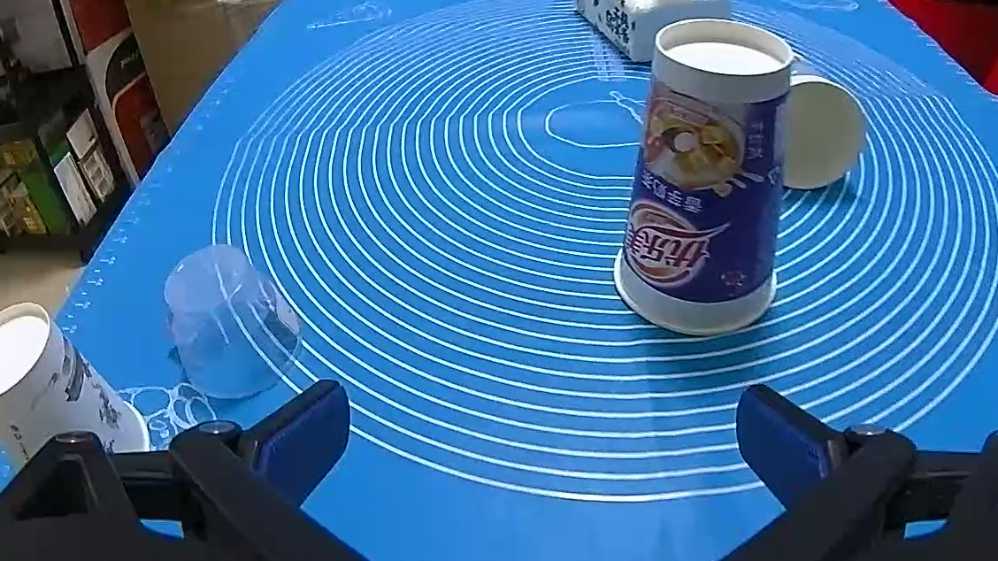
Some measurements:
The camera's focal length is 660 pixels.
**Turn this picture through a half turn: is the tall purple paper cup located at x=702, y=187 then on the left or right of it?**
left

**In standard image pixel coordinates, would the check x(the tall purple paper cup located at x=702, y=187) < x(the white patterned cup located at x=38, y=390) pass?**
no

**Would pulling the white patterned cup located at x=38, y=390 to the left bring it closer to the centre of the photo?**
no

